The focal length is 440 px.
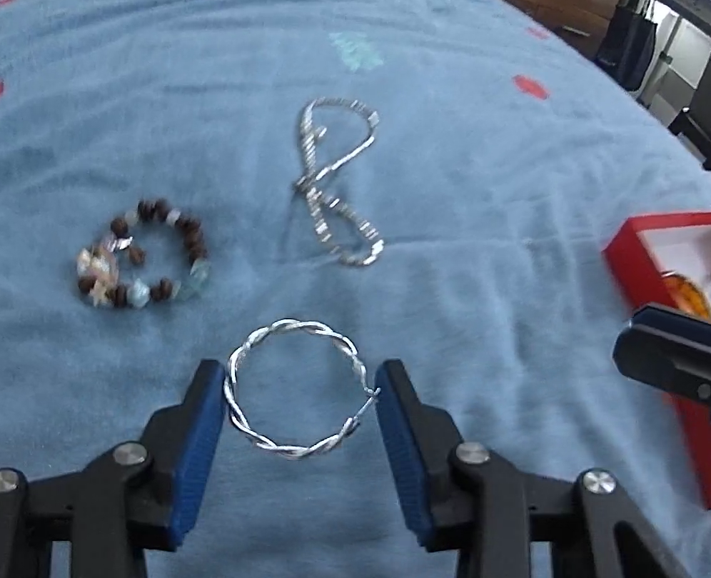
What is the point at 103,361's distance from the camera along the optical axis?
0.542 feet

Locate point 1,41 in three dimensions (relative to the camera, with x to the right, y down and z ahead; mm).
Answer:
(-385, -271, 306)

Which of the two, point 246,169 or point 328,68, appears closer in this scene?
point 246,169

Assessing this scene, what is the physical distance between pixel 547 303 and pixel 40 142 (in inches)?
13.06

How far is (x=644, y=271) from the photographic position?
0.802ft

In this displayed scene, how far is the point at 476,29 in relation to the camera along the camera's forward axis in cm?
52.6

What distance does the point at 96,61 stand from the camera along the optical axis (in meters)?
0.292

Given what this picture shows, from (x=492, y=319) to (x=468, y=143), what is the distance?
159 mm

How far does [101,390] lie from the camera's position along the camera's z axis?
158 mm

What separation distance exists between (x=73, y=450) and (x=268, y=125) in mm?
227

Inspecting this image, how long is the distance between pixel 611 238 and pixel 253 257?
25.6cm

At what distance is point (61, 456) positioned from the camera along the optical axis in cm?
13.8

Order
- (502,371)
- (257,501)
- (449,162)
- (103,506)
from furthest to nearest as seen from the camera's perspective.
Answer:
1. (449,162)
2. (502,371)
3. (257,501)
4. (103,506)

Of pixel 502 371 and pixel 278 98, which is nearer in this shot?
pixel 502 371

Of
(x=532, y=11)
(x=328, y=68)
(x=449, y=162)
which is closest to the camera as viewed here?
(x=449, y=162)

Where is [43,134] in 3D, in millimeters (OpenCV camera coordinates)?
(-207, -102, 226)

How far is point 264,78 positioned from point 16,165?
0.199m

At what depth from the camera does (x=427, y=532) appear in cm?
7.1

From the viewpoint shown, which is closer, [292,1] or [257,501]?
[257,501]

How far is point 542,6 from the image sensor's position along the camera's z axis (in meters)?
1.336

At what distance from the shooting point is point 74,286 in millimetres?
179

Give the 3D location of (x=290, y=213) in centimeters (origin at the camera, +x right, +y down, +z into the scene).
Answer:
(-3.5, -4.0, 23.1)

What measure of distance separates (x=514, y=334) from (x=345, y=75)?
0.846 feet
